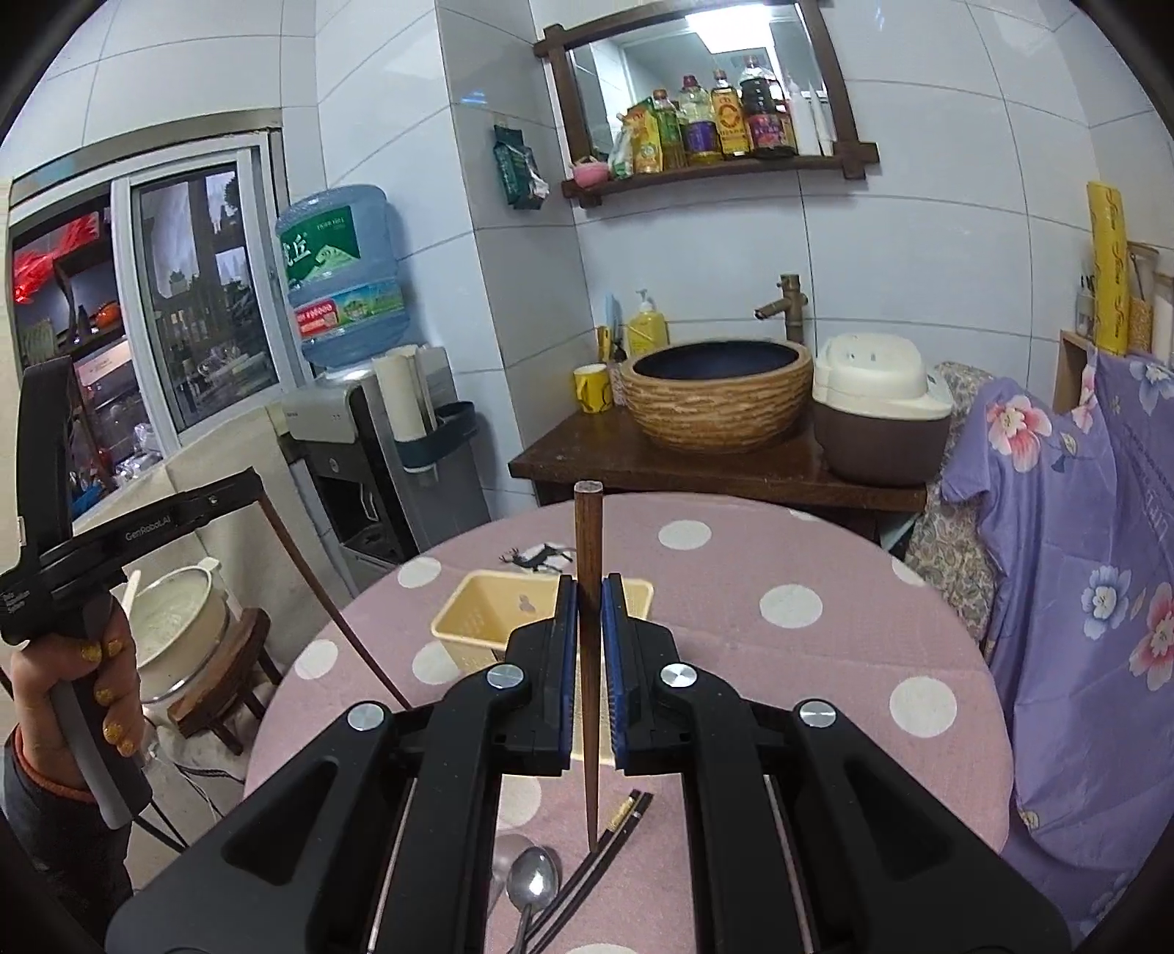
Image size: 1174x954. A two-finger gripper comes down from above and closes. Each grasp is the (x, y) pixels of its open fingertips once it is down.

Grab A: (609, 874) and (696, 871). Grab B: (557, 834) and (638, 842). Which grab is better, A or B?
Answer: B

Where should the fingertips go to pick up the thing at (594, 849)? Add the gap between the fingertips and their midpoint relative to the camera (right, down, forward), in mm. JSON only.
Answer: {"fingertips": [[555, 837], [638, 835]], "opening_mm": 57, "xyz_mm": [6, 245, 232]}

